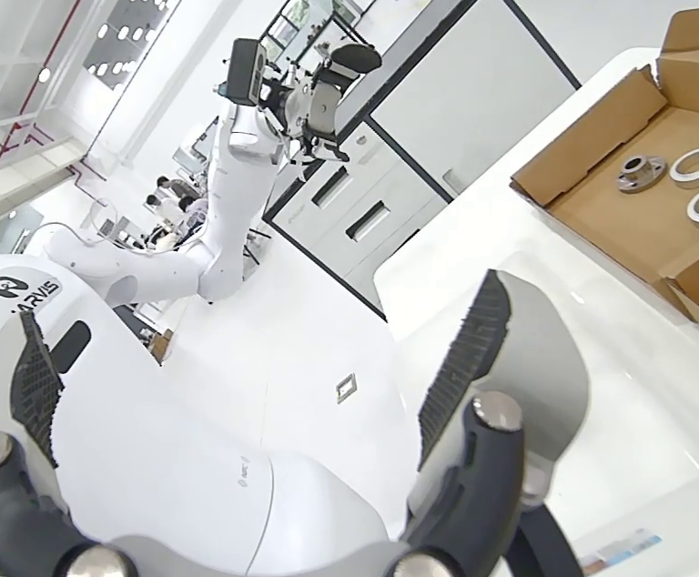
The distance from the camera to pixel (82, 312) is 39 cm.
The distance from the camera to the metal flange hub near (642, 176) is 58 cm.
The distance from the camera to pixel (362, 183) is 109 cm.
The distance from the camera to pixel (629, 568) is 34 cm.
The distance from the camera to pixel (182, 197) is 407 cm.
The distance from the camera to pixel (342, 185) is 109 cm.
